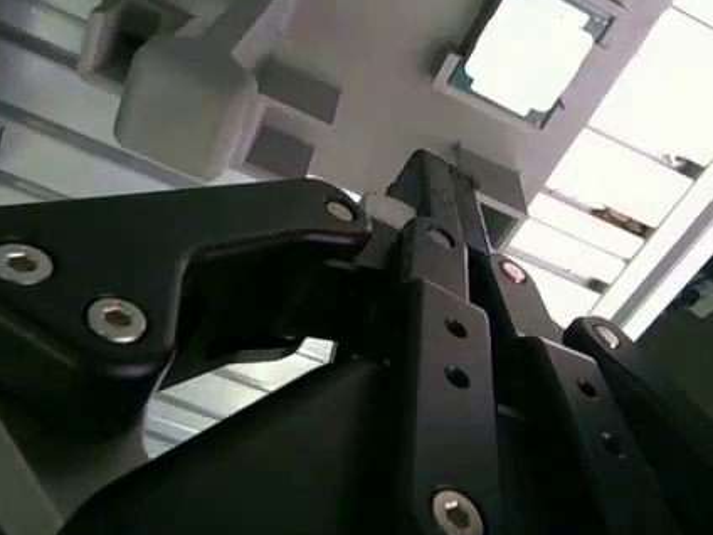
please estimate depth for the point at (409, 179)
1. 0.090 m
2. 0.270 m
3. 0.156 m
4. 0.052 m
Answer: 3
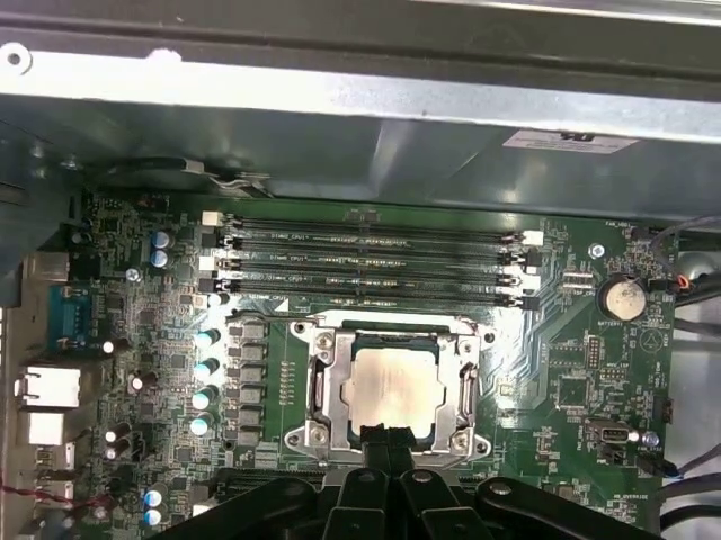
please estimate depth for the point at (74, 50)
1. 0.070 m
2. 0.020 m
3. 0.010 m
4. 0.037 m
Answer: 1
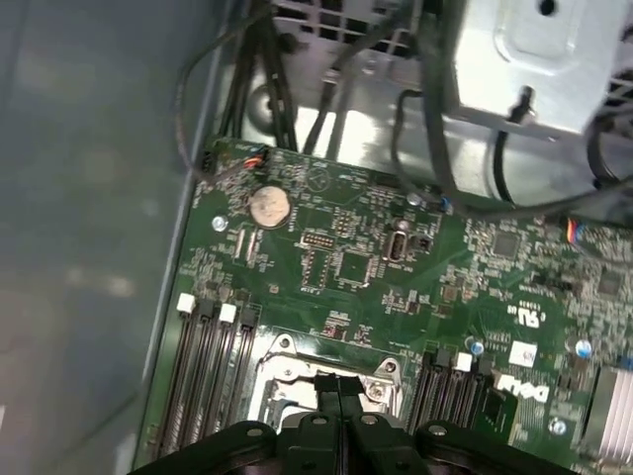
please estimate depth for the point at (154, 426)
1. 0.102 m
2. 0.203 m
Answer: 2
